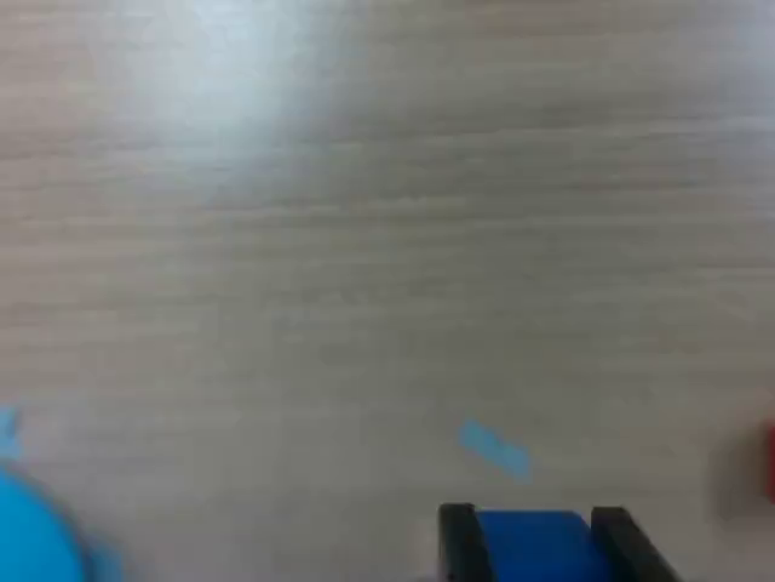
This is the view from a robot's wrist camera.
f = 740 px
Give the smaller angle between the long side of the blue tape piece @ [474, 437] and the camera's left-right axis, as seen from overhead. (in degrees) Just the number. 30
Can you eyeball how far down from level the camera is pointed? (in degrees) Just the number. 80
